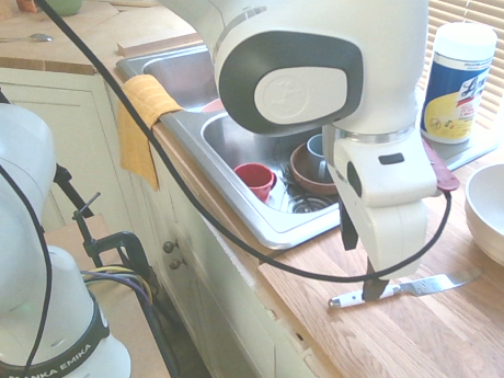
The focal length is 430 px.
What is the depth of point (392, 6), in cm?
31.3
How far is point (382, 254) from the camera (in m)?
0.371
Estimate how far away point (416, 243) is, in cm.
37.2
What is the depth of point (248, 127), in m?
0.341
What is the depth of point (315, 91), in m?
0.319
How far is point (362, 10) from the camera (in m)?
0.314
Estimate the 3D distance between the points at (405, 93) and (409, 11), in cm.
6.7
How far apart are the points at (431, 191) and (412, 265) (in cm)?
7.2
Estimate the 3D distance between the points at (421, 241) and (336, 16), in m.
0.197
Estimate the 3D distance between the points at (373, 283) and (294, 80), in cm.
24.9
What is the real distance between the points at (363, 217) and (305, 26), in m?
0.188
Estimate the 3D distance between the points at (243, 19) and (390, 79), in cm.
12.4
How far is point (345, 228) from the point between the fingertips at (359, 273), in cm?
5.6
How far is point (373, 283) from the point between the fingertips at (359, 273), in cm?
7.1
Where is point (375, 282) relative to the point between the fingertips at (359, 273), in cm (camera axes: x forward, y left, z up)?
-7.2, -0.4, 0.8
